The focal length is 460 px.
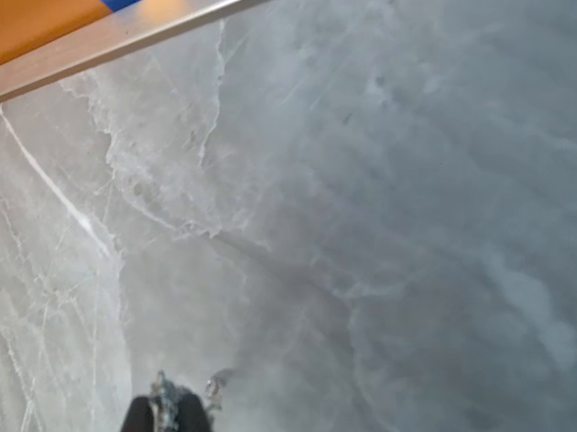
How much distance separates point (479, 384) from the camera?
121mm

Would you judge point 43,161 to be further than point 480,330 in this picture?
Yes

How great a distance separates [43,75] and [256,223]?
15.5 centimetres

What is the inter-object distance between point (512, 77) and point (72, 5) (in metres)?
0.197

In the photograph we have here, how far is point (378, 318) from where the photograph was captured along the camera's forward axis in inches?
5.12

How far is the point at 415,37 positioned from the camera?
5.58 inches

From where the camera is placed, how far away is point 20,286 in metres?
0.177

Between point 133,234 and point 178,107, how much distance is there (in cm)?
4.8

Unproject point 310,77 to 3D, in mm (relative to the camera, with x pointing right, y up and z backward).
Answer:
(6, 42, -150)

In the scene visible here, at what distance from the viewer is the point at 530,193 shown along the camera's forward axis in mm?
125

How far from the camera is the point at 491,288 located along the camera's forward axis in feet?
0.406

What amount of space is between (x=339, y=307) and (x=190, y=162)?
6.7 cm

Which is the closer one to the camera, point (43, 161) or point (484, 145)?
point (484, 145)

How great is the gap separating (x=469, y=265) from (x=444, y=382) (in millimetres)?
26

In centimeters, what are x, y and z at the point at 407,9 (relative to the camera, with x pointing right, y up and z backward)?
(3.4, 5.8, -14.4)

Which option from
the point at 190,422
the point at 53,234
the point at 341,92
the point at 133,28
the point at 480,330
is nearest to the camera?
the point at 190,422

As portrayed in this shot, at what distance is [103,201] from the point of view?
0.557ft

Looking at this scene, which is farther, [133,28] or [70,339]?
[133,28]

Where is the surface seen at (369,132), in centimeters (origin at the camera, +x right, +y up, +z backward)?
(2.2, 2.3, -14.0)

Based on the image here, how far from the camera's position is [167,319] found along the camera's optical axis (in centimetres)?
15.0

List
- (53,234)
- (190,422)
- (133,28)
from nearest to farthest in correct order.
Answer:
(190,422)
(53,234)
(133,28)

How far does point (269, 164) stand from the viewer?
0.149m
